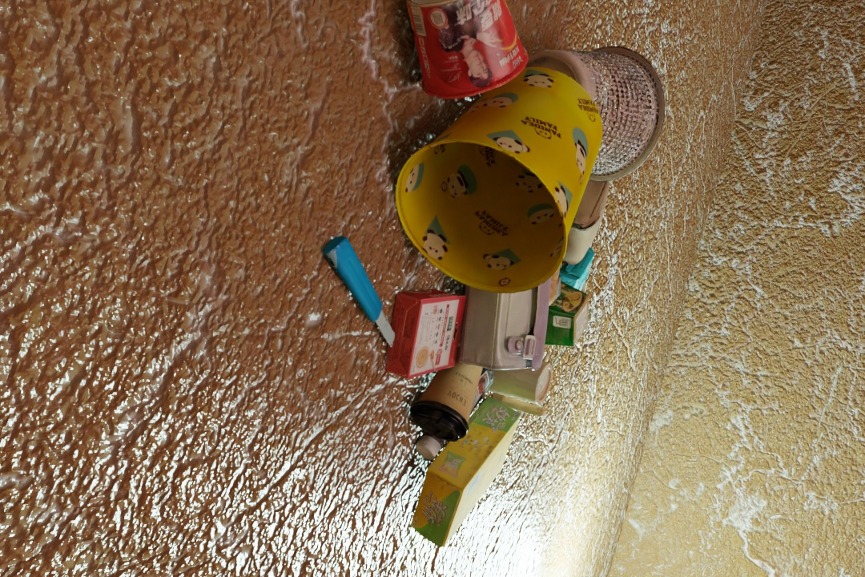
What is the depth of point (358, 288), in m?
0.906
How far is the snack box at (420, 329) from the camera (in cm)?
105.2
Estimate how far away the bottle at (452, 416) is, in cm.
120.6
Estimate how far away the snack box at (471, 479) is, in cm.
123.2
